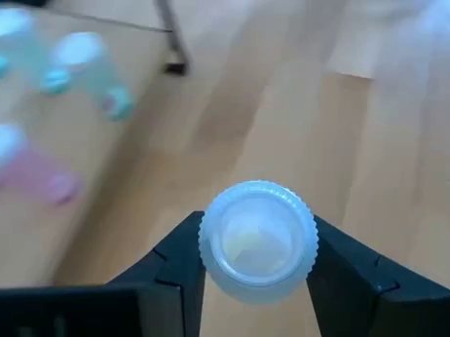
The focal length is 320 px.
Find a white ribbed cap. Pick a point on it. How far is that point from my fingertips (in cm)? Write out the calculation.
Where the fingertips would meet: at (258, 233), depth: about 11.0 cm
White ribbed cap: at (256, 239), depth: about 8.8 cm
Forward = object depth - fingertip depth = 8.8 - 11.0 = -2.2 cm
Right of the fingertips: about -0.3 cm
Down from the fingertips: about -0.2 cm
Distance = sqrt(forward^2 + right^2 + down^2) = sqrt((-2.2)^2 + (-0.3)^2 + (-0.2)^2) = 2.2 cm
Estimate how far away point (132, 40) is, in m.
0.28
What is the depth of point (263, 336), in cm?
21.3
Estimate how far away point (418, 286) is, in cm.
6.0
